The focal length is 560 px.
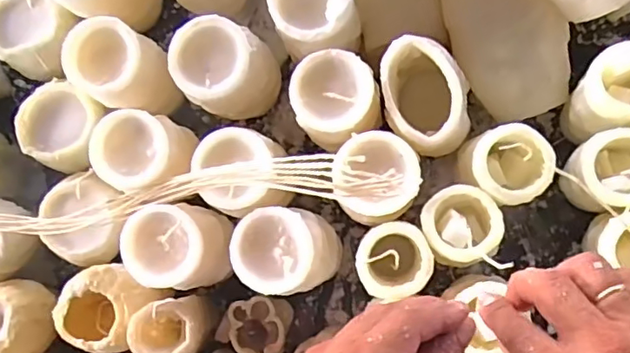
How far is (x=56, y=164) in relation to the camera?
47.0cm

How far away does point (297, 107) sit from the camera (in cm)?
39.8

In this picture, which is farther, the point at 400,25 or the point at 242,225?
the point at 400,25

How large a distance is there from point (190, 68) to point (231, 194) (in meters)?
0.096

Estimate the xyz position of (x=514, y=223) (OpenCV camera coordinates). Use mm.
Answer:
(168, 39, 468)

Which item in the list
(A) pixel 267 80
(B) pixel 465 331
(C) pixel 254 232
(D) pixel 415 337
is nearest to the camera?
(D) pixel 415 337

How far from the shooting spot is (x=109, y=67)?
16.37 inches

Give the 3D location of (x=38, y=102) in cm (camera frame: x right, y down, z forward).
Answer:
(-22.8, -6.1, 46.3)

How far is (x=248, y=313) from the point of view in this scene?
1.423 feet

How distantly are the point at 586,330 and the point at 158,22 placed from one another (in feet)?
1.423

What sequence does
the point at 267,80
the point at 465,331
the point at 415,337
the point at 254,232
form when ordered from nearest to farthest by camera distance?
the point at 415,337 < the point at 465,331 < the point at 254,232 < the point at 267,80

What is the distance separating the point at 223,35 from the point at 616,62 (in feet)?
0.870

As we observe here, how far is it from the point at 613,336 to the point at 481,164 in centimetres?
13.7

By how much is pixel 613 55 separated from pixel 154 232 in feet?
1.093

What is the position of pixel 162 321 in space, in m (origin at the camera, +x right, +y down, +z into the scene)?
(-0.115, 0.109, 0.419)

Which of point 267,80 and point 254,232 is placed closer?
point 254,232

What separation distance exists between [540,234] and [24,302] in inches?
16.75

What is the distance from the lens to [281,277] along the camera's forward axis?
0.388 metres

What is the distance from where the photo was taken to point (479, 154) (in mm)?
373

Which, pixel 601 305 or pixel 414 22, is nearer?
pixel 601 305

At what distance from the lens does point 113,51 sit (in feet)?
1.363

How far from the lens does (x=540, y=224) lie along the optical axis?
46.3cm

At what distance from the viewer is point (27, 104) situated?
1.516ft
